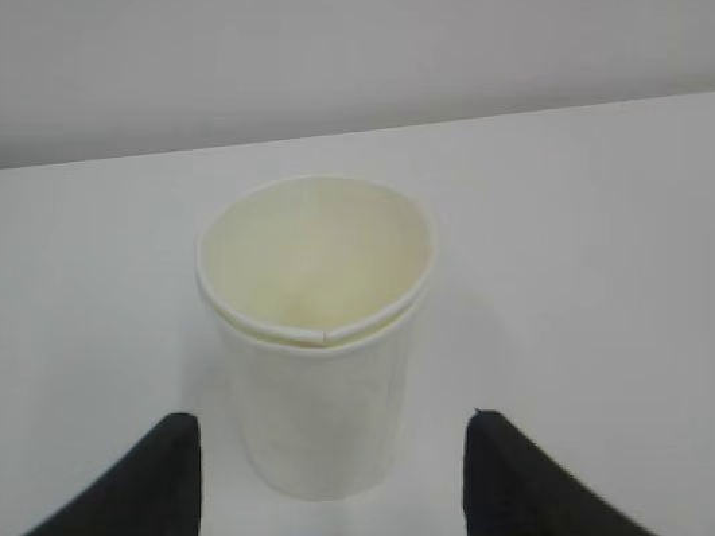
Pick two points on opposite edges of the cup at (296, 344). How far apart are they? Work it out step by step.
True size ≈ 10.3 cm
Endpoints: (269, 482), (330, 177)
Apparent size = √((330 - 269)² + (482 - 177)²) = 311 px
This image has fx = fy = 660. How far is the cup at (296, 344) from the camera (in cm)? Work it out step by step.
Depth = focal length × true size / apparent size = 660 × 10.3 / 311 = 21.9 cm
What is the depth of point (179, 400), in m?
0.256
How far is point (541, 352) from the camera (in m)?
0.271
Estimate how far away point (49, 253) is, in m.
0.332
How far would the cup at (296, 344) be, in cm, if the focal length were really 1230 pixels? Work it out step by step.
Depth = focal length × true size / apparent size = 1230 × 10.3 / 311 = 40.7 cm
